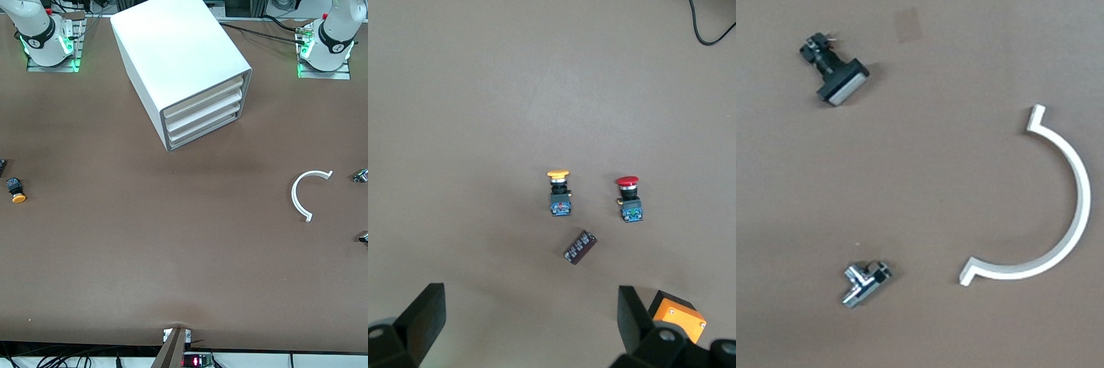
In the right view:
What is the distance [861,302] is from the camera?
0.573 m

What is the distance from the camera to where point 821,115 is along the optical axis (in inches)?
21.82

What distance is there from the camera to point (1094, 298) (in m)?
0.564

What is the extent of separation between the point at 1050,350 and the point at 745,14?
0.467 m

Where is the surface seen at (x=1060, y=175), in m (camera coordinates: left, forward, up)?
(-0.143, 0.551, 0.008)

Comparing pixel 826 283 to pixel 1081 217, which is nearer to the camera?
pixel 1081 217

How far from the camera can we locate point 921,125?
552 mm

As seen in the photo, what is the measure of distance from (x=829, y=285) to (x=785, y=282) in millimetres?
48

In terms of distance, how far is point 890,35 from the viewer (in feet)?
1.782

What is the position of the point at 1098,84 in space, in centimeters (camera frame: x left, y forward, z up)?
(-17.7, 54.0, 9.7)

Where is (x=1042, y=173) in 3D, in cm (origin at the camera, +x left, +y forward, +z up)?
(-12.5, 55.2, 1.0)

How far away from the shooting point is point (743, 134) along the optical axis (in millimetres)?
559

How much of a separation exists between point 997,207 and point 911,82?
153 millimetres

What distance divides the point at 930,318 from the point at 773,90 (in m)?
0.287

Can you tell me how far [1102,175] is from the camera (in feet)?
1.804

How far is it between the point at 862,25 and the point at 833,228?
0.204 m

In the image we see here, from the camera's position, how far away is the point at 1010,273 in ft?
1.792

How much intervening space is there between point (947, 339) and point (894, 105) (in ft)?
0.837

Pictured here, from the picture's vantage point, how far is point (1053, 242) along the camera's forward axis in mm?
559
